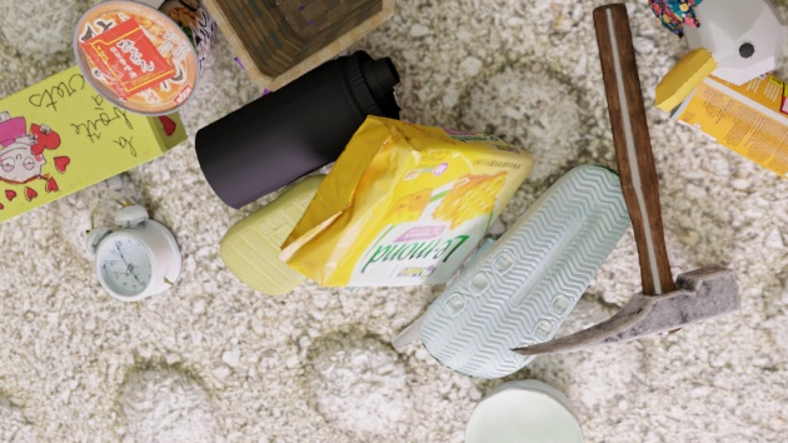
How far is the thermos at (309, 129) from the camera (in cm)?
107.2
